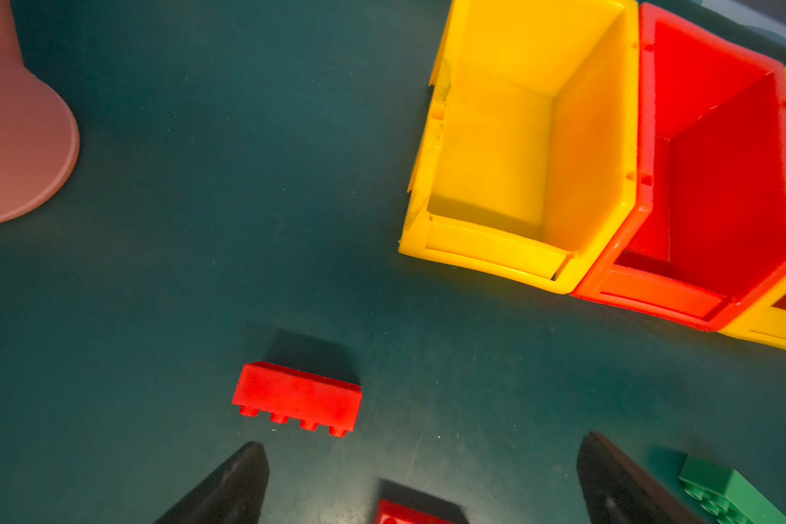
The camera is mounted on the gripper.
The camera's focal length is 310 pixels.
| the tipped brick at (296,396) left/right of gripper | Left. |
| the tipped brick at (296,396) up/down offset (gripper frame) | Down by 2.0 inches. |
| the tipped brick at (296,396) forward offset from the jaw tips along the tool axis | 2.2 inches. |
